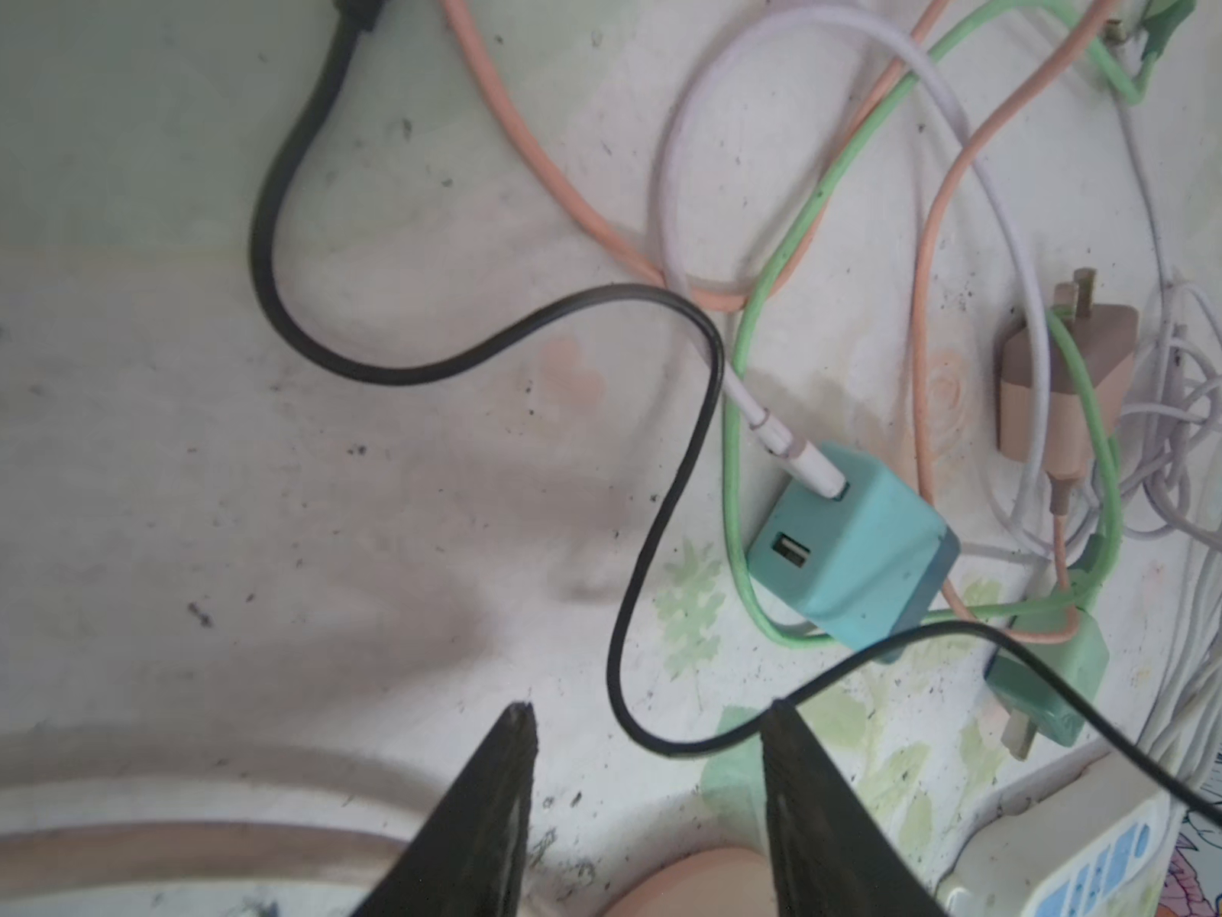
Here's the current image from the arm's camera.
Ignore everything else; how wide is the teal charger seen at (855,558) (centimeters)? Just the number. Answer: 4.9
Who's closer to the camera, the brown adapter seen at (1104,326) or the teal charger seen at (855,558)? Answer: teal charger
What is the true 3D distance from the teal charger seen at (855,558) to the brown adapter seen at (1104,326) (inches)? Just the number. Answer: 5.1
